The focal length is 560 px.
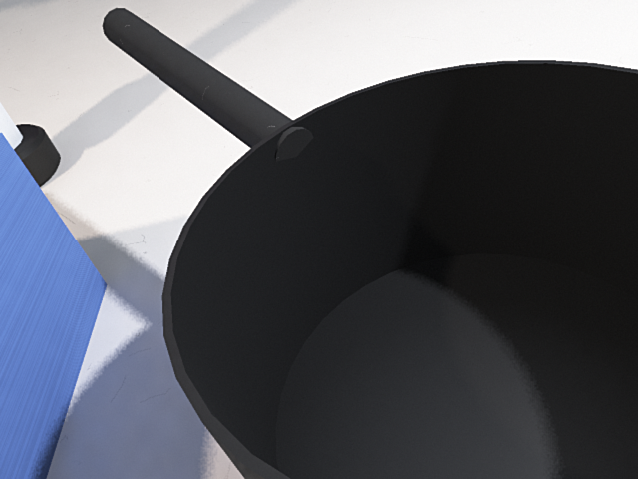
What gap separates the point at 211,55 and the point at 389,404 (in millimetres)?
511

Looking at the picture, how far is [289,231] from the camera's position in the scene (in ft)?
0.866

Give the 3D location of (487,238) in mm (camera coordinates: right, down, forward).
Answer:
(92, -1, 304)

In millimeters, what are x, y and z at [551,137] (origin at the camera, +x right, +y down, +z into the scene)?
(104, -46, 251)

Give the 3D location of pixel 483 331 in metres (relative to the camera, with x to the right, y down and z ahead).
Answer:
(0.081, 0.045, 0.274)

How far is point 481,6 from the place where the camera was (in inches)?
22.63

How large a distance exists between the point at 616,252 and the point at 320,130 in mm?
151

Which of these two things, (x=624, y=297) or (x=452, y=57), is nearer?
(x=624, y=297)

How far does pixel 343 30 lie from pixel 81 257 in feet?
1.300

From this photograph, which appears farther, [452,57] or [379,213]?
[452,57]

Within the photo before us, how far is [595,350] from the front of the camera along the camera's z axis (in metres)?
0.253

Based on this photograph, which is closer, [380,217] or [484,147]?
[484,147]

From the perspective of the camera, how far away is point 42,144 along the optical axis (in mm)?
500

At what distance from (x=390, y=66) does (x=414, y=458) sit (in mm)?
383

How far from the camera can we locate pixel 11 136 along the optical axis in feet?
1.608

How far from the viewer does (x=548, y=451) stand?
0.225 m

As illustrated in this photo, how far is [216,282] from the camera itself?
21.9 cm

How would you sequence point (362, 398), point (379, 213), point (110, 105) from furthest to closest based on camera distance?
point (110, 105) → point (379, 213) → point (362, 398)

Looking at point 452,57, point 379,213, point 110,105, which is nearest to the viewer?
point 379,213

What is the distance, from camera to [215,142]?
1.608 ft

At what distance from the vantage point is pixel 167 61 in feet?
0.960

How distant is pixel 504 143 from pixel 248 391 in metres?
0.163
